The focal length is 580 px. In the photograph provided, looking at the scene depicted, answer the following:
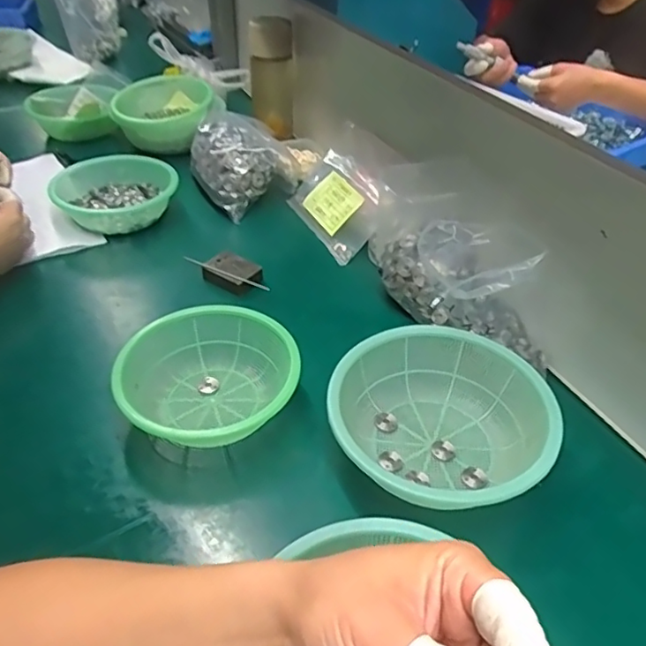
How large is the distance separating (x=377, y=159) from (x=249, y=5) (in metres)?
0.63

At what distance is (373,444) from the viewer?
525 millimetres

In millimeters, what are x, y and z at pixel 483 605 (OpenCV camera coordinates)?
(61, 107, 218)

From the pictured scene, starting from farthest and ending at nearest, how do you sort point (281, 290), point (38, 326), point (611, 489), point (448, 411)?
1. point (281, 290)
2. point (38, 326)
3. point (448, 411)
4. point (611, 489)

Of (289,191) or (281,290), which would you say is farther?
(289,191)

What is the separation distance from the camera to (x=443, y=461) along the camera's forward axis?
0.51 m

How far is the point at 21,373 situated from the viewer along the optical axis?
587 mm

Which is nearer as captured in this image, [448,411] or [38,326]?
[448,411]

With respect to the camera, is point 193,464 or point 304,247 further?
point 304,247

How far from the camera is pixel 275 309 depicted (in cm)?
67.4

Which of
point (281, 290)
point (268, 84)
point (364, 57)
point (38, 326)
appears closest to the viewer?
point (38, 326)

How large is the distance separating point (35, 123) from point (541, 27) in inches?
39.81

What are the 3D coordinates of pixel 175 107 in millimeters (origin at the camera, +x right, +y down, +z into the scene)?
(-269, -393, 1050)

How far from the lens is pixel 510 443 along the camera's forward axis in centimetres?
51.7

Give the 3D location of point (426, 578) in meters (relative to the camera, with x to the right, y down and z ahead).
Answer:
(0.044, 0.108, 0.243)

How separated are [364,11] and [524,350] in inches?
27.30

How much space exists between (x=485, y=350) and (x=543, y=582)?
0.670ft

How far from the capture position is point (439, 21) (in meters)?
1.06

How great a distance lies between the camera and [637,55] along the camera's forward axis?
3.770ft

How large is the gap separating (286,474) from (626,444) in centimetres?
31.8

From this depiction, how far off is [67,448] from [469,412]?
0.38 meters

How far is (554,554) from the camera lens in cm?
45.0

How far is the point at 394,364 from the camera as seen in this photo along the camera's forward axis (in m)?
0.56
